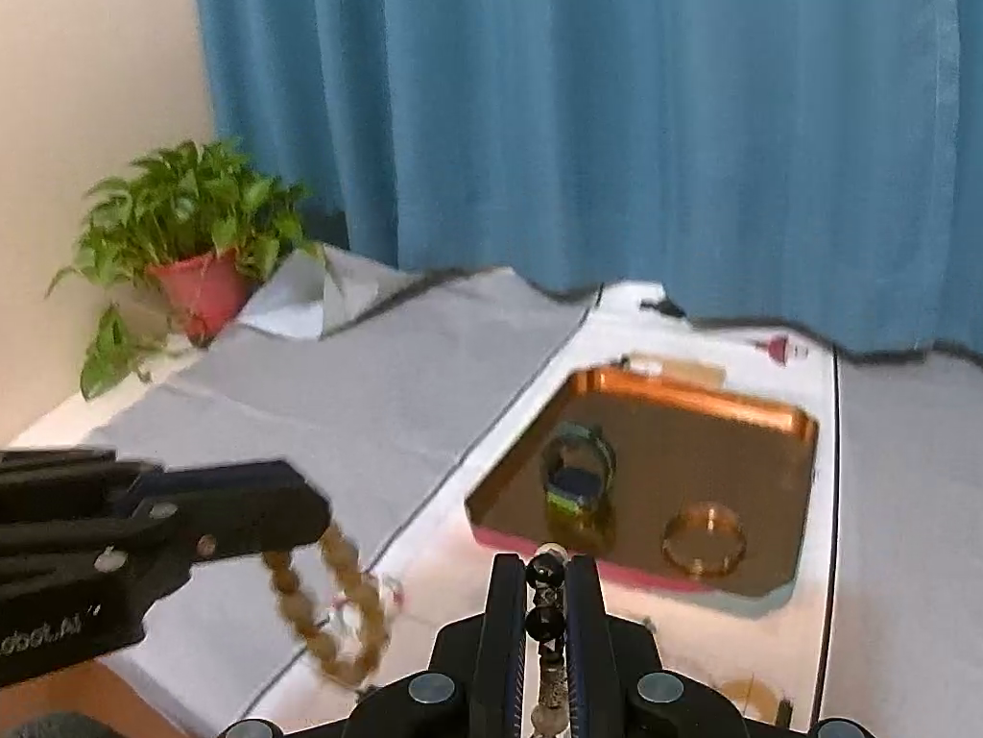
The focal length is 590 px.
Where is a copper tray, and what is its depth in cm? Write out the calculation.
Pixel: (788, 478)
Edge pixels: (508, 449), (808, 503)
Size in the image = √((808 − 508)² + (503 − 449)²) = 305 px
Physical size ≈ 25.8 cm
Distance from the camera = focal length × physical size ÷ size in the image = 590 × 25.8 ÷ 305 = 49.9 cm
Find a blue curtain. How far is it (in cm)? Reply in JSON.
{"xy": [635, 55], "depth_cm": 61.2}
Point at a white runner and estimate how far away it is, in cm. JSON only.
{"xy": [807, 631], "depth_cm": 33.8}
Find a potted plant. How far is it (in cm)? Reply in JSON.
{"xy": [193, 247], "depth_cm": 72.0}
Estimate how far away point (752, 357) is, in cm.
65.0
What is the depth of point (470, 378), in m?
0.644
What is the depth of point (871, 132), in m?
0.475
